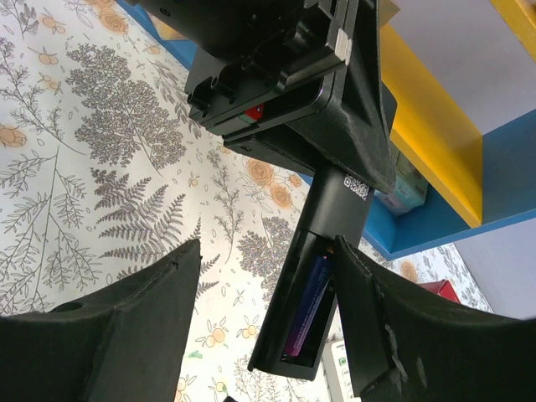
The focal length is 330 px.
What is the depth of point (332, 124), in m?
0.11
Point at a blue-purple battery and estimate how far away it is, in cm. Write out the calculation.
Position in the image: (321, 271)
Endpoints: (292, 355), (326, 256)
Span in the image = sqrt((326 - 292)^2 + (355 - 256)^2) = 105 px
Physical span: about 4.3 cm
Depth = focal length * physical span / span in the image = 330 * 4.3 / 105 = 13.5 cm
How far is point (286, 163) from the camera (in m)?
0.16
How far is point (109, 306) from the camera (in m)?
0.07
